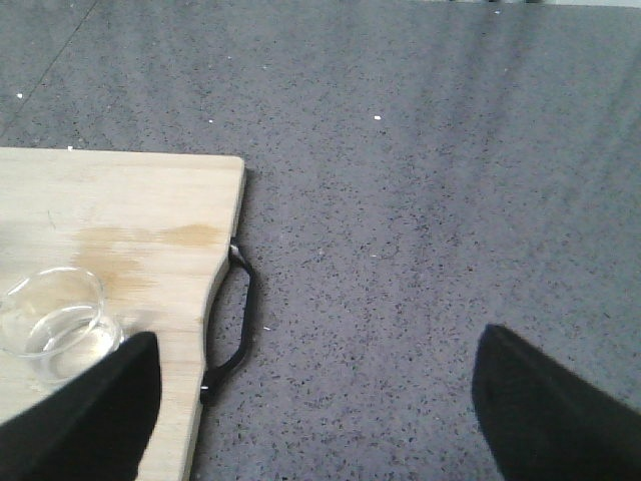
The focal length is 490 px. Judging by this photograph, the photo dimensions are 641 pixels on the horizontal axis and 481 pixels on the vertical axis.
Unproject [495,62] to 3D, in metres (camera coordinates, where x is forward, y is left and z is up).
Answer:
(0.528, -0.183, 0.179)

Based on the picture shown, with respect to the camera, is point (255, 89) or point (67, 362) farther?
point (255, 89)

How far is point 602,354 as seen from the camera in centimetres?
30.7

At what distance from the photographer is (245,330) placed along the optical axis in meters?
0.297

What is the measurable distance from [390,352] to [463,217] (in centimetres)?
13.2

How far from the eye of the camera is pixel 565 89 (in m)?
0.498

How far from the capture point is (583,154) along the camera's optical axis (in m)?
0.431

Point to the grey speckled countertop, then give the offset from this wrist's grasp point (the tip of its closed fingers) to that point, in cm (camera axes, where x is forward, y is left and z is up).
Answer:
[421,200], offset (27.4, -7.6, 5.5)

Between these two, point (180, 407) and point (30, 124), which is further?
point (30, 124)

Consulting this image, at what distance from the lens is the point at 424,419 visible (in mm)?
278

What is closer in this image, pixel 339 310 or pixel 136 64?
pixel 339 310

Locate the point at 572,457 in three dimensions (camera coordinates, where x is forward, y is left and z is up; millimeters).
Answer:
(79, -40, -36)

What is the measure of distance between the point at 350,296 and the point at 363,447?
9.7cm

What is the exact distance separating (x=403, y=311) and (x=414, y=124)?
20.3cm

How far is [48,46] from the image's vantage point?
526mm

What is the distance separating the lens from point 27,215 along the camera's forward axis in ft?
1.134

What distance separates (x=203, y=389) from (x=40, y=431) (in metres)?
0.207

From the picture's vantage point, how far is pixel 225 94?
1.571 feet
